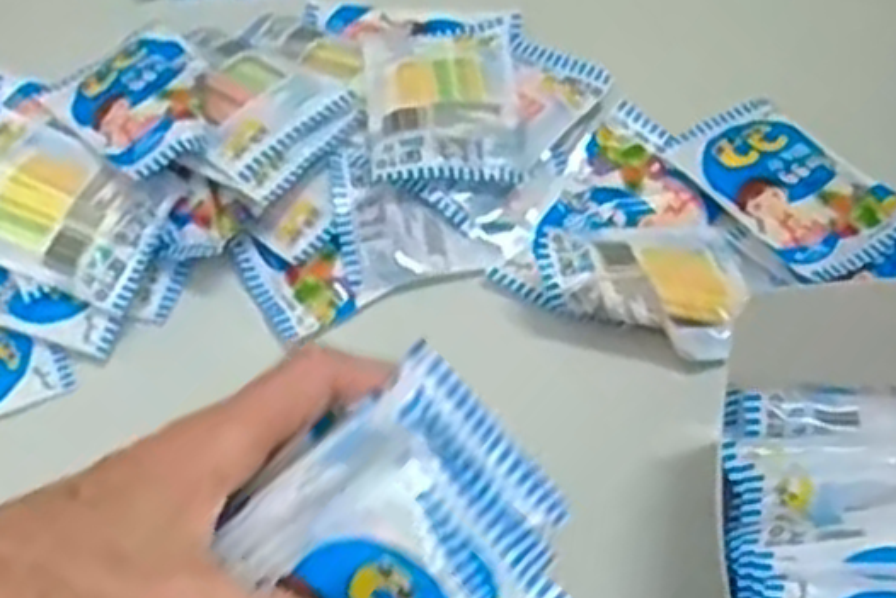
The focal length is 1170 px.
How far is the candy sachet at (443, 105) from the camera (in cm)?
50.5
